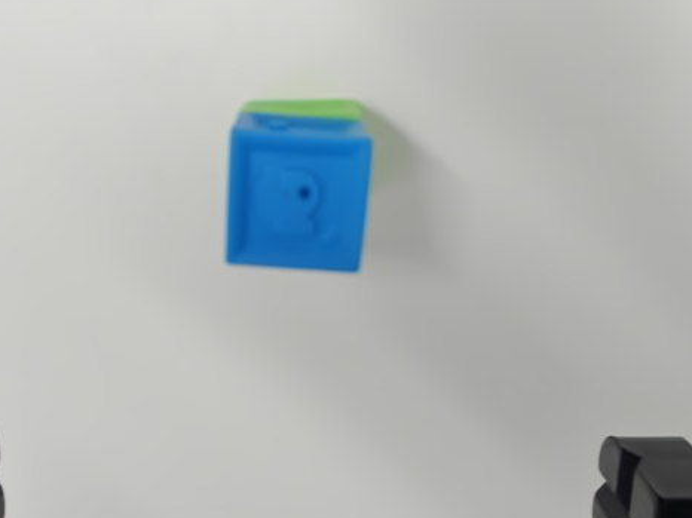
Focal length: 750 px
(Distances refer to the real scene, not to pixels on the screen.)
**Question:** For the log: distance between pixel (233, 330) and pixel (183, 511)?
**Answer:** Roughly 12.0 cm in a straight line.

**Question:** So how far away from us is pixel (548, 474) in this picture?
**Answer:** Close to 44.8 cm.

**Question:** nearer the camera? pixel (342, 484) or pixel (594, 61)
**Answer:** The closer one is pixel (594, 61).

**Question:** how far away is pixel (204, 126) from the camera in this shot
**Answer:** I'd estimate 37.8 cm.

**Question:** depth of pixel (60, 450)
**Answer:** It's 43.0 cm away.

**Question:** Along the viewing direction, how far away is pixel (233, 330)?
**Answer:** I'd say 41.3 cm.

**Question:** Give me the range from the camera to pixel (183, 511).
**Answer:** Looks like 44.5 cm.

